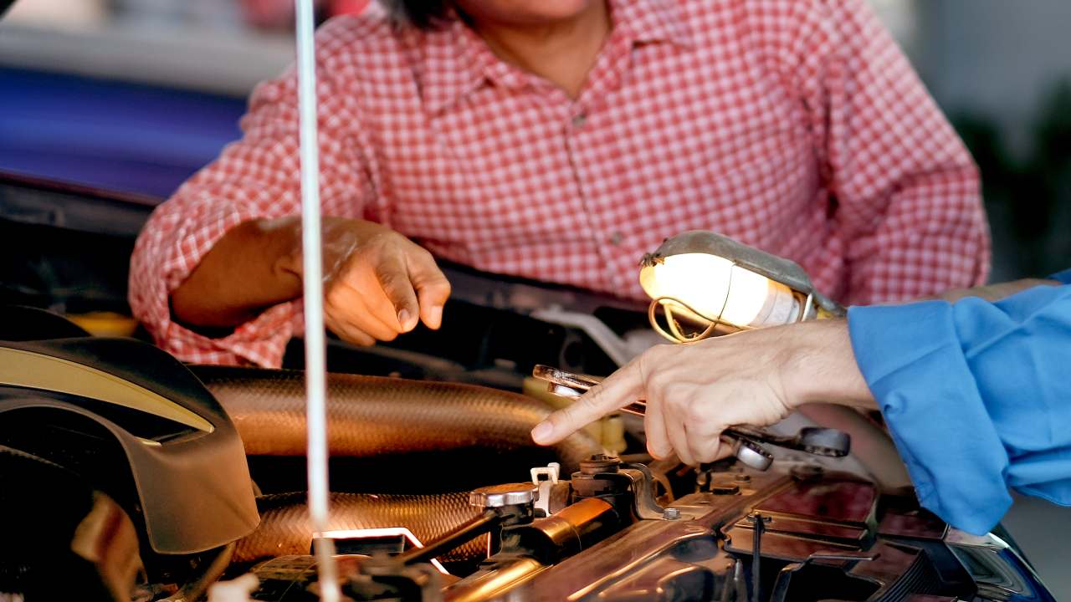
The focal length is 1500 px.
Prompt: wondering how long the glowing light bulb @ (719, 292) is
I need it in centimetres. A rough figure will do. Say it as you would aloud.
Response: Eleven centimetres

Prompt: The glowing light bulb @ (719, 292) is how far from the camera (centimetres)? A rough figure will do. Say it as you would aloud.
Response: One hundred one centimetres

